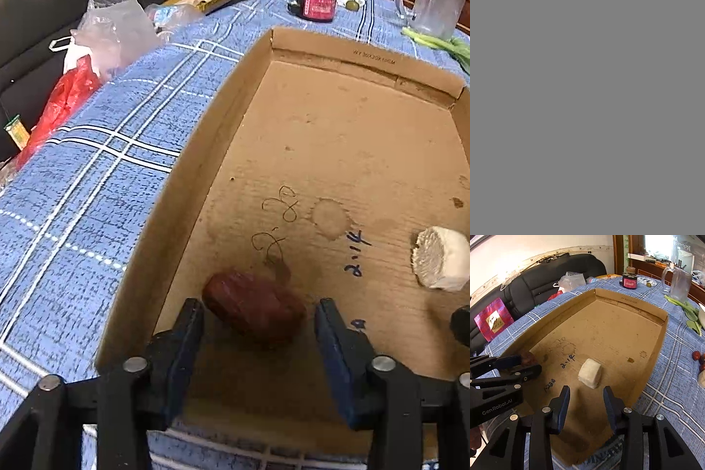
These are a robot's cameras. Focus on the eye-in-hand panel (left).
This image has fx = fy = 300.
The dark red date at pixel (255, 305) is approximately 2.6 cm in width.
Judging from the image, the dark red date at pixel (255, 305) is about 4.3 cm long.
Depth comparison of the cardboard tray at pixel (359, 132) and the desk at pixel (64, 190): the farther is the cardboard tray.
